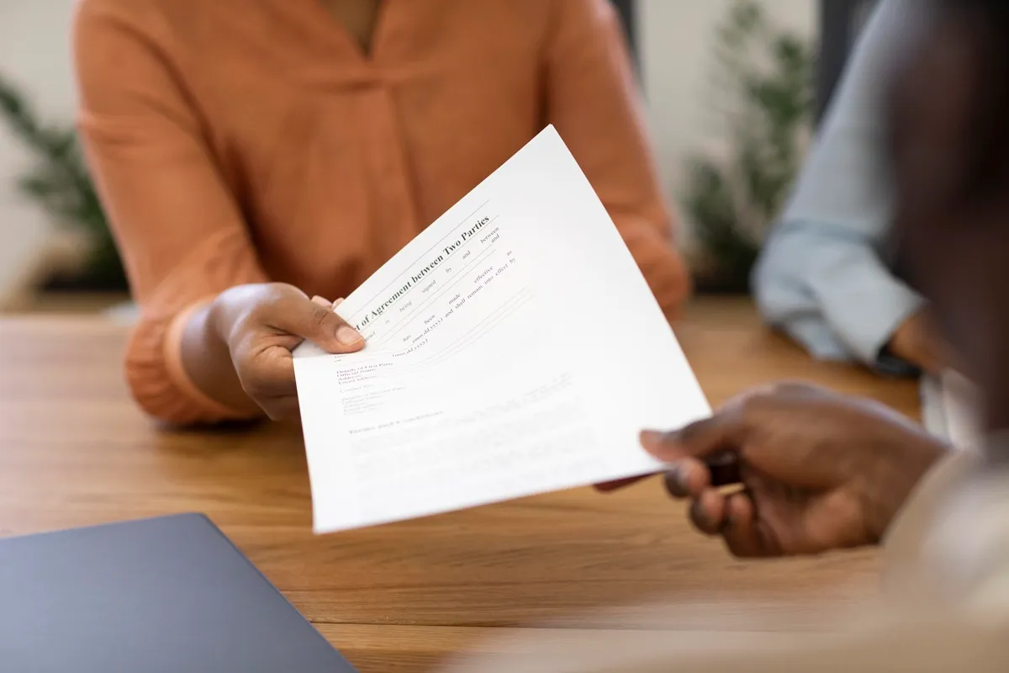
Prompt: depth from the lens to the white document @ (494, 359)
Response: 99.6 centimeters.

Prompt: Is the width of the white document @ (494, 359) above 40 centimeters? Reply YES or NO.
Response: NO.

